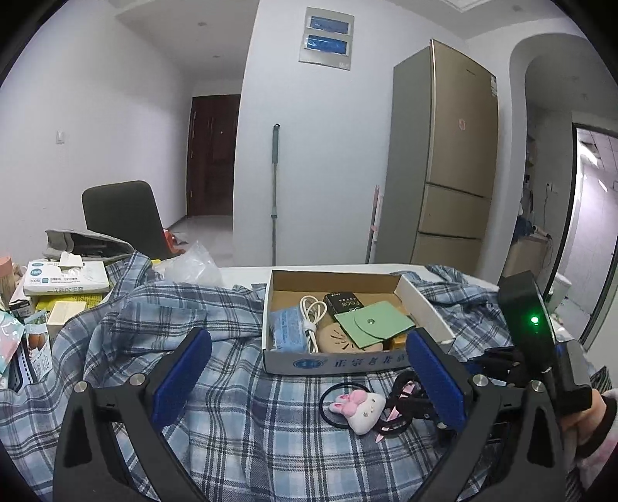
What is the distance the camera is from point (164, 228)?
2.88m

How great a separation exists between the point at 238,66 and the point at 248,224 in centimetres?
286.7

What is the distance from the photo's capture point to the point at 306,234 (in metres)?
1.49

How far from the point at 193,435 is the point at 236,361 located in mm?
107

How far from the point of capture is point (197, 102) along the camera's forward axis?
3017 mm

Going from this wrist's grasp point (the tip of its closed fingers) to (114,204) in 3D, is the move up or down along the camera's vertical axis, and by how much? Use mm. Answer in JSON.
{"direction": "up", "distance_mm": 245}

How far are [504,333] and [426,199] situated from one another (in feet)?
2.79

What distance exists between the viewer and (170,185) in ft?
9.56

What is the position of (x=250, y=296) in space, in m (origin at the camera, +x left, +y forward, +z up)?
(0.092, 0.367, -0.057)

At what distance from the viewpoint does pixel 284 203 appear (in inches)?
54.72

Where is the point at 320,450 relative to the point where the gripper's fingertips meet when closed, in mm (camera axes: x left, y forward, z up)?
(-10, 26, -129)

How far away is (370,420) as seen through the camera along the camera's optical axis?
6.64 inches

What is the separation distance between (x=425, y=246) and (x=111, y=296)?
122.8cm

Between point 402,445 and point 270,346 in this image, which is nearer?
point 402,445

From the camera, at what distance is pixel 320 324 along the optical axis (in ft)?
1.07

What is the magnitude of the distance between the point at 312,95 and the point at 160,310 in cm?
140.5

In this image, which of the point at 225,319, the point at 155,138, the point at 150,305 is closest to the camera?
the point at 150,305

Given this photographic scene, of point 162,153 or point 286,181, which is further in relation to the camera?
point 162,153

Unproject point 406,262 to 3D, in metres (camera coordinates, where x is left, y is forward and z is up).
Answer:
(-0.520, 1.186, -0.009)

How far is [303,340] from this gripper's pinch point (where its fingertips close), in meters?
0.13

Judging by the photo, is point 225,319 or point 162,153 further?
point 162,153

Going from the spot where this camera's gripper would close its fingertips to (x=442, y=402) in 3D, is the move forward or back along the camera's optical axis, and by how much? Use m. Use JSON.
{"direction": "back", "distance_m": 0.064}

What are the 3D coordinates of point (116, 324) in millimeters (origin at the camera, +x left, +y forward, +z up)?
(202, 182, -67)

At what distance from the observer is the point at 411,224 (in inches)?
44.98

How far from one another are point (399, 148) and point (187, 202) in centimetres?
363.9

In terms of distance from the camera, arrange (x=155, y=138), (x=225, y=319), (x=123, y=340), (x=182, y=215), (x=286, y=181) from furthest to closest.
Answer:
(x=182, y=215) → (x=155, y=138) → (x=286, y=181) → (x=225, y=319) → (x=123, y=340)

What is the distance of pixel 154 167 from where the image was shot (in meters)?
2.32
